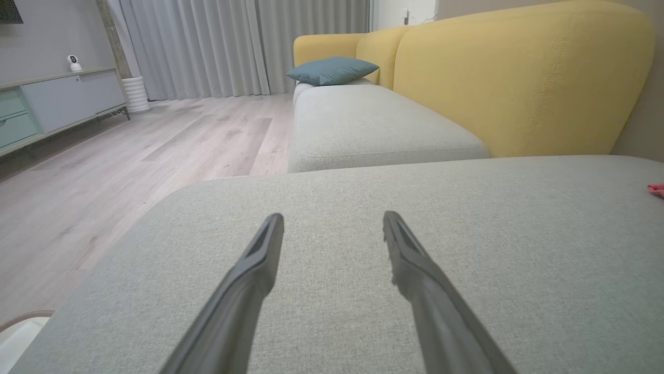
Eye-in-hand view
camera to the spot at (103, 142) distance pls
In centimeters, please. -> 193.0 cm
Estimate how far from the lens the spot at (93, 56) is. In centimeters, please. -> 243.8 cm
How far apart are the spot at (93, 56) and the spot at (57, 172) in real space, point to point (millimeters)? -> 1792 mm
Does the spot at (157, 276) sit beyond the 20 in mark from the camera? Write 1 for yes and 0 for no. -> 0
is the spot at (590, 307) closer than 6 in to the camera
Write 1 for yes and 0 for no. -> 0
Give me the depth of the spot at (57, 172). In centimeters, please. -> 145.0 cm
